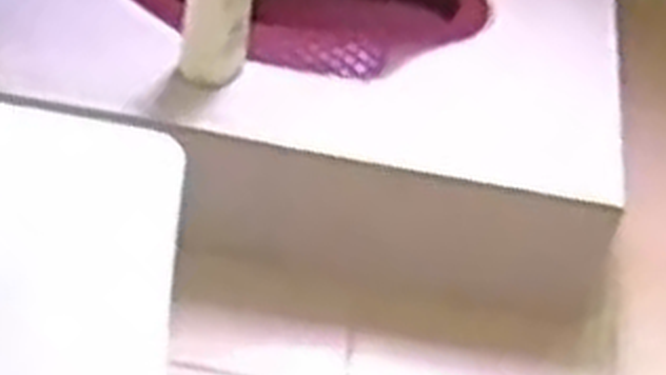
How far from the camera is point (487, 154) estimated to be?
68.73 inches

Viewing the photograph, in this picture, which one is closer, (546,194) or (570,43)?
(546,194)

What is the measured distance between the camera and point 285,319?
1853mm

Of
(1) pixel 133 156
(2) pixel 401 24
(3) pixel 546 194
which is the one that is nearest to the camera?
(1) pixel 133 156

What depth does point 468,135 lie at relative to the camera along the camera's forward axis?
1765 mm

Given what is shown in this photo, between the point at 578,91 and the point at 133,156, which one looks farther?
the point at 578,91

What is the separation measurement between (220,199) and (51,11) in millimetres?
311

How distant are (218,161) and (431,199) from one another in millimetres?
257

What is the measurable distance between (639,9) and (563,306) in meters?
0.715

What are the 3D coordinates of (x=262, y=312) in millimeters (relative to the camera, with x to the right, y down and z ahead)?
(-89, 157, 1858)

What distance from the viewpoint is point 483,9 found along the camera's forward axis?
1.934 metres

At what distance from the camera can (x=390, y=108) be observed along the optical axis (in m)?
1.794

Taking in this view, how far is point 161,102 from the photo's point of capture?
1720 mm

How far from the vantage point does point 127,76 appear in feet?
5.727

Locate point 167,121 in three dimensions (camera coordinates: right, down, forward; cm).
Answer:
(-19.1, -7.7, 170.0)

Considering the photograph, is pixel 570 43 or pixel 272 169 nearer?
pixel 272 169

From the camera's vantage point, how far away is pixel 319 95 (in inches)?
70.80

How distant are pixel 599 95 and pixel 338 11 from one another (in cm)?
34.6

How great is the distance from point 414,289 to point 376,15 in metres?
0.362

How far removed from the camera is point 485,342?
1.846 metres

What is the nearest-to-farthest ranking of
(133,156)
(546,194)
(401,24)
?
(133,156) → (546,194) → (401,24)

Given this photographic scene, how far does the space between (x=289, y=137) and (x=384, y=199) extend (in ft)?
0.437

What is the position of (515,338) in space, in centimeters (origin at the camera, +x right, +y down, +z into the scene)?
(22.1, 18.3, 183.3)
